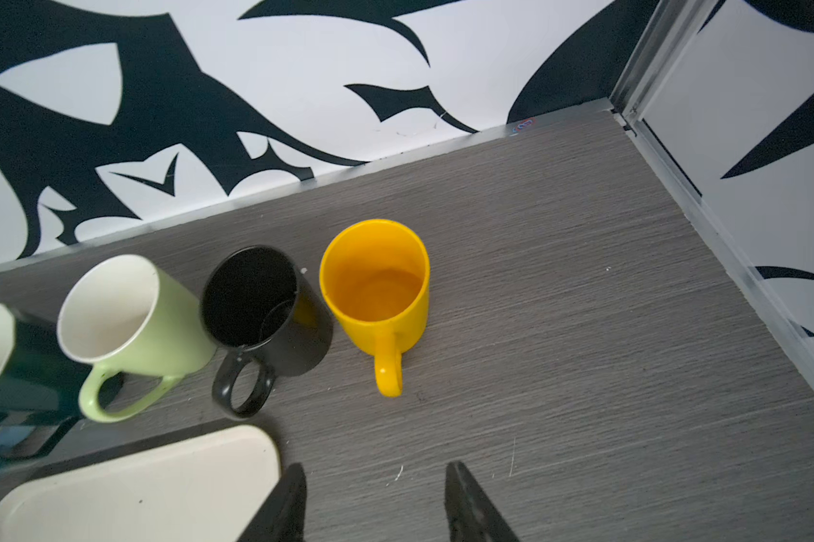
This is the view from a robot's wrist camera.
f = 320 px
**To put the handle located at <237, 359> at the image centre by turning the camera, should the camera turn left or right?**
Left.

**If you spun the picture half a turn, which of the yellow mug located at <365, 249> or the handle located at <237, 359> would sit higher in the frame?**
The handle.

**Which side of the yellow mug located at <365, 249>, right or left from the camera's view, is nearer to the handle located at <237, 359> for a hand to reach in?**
Left.

